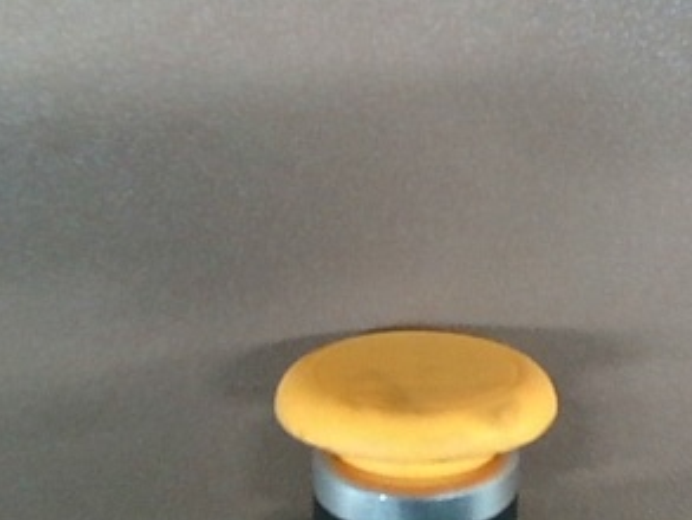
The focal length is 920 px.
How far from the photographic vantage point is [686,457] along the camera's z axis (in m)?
0.14

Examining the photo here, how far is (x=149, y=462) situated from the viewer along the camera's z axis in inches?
6.21

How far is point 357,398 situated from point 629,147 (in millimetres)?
56

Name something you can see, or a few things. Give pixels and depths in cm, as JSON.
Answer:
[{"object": "yellow-orange cap", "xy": [414, 400], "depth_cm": 12.5}]

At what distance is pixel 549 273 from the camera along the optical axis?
141 millimetres

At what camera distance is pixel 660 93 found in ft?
0.43

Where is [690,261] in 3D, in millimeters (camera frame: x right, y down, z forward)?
(54, 0, 138)

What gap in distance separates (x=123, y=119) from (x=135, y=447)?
2.12 inches

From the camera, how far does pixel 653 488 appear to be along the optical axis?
147 mm

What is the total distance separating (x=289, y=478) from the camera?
0.509ft

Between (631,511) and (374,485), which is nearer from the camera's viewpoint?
(374,485)

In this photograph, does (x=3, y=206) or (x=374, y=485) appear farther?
(x=3, y=206)

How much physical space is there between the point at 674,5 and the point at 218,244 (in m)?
0.08

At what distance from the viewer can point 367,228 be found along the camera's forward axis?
0.471 ft

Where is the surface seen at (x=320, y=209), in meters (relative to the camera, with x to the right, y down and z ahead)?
(-0.004, -0.008, 0.144)

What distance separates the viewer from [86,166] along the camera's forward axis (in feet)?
0.48

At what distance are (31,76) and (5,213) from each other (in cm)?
2.2
